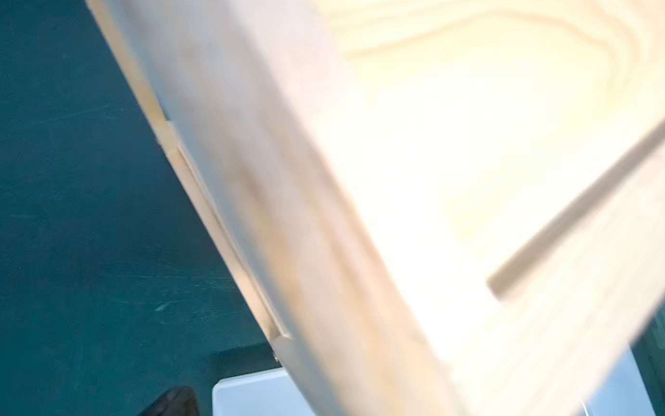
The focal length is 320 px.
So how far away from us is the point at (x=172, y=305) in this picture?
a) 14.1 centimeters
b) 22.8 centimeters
b
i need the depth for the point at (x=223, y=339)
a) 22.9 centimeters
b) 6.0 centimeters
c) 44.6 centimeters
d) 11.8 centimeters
a
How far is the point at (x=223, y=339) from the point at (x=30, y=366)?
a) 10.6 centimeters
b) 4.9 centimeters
a
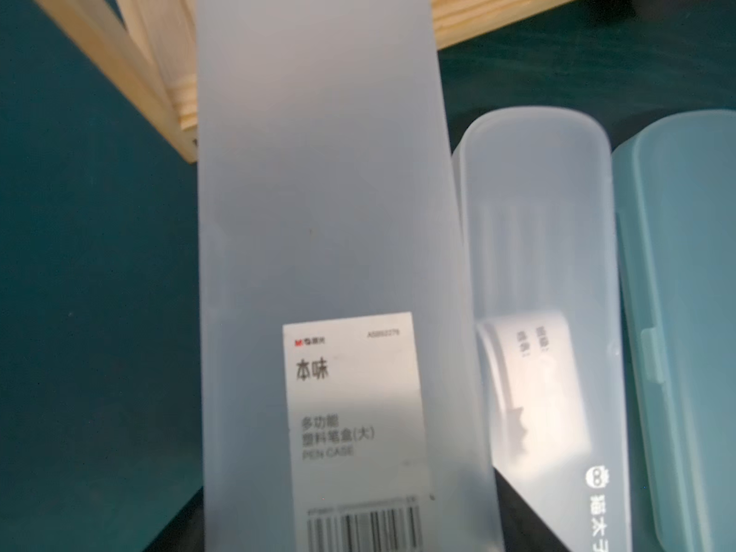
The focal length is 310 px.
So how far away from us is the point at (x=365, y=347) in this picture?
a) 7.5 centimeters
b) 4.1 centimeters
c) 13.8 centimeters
a
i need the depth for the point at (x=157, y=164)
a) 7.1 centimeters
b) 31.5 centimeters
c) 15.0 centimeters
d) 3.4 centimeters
c
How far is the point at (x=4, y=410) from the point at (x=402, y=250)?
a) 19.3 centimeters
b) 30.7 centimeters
a
